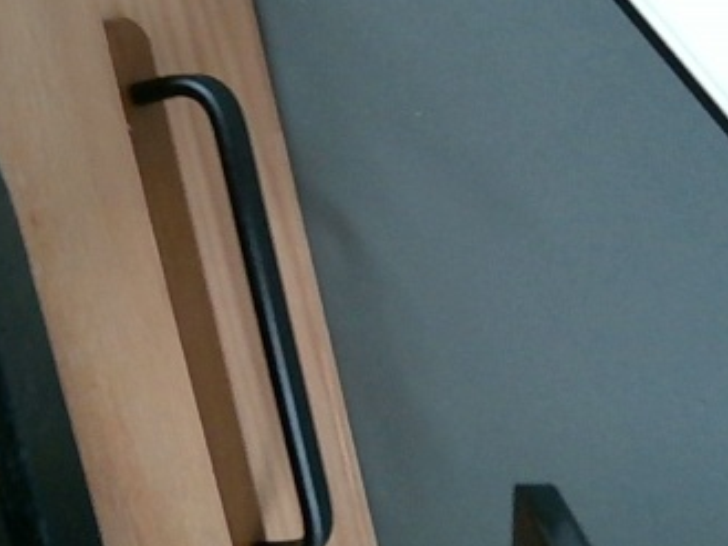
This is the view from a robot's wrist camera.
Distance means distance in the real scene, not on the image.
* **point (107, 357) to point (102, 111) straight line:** 0.07 m.
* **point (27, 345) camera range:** 0.13 m.
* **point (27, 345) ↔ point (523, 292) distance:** 0.29 m.
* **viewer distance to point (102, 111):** 0.22 m.
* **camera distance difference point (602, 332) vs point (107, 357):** 0.18 m.
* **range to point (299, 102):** 0.39 m.
